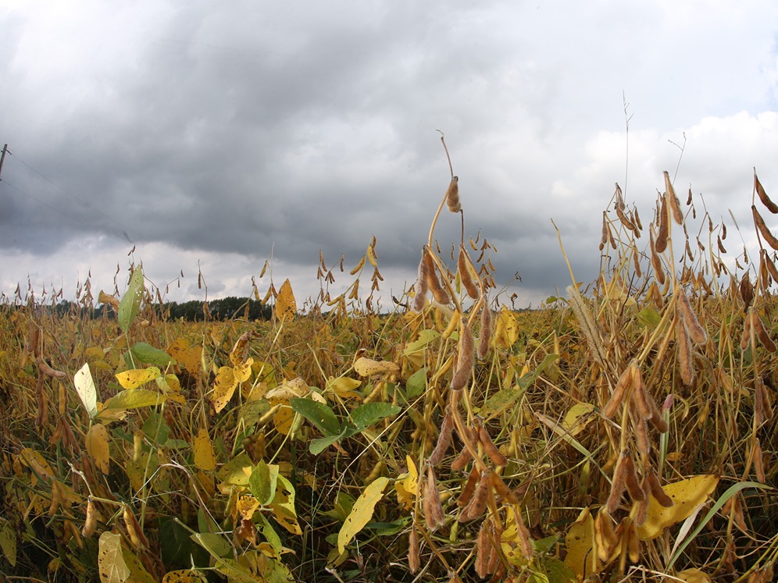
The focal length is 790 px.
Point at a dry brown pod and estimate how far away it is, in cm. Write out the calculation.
Location: (684, 355)
Edges: (679, 321), (688, 385)
Apparent size = √((688 - 679)² + (385 - 321)²) = 65 px
Actual size ≈ 4.4 cm
Distance from the camera = focal length · actual size / apparent size = 790 · 4.4 / 65 = 53.5 cm
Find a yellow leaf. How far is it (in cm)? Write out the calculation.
Location: (680, 506)
Edges: (638, 535), (715, 474)
Apparent size = √((715 - 638)² + (535 - 474)²) = 98 px
Actual size ≈ 8.0 cm
Distance from the camera = focal length · actual size / apparent size = 790 · 8.0 / 98 = 64.5 cm
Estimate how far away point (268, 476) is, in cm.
77.2
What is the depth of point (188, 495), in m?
0.886
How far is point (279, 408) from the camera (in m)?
0.895
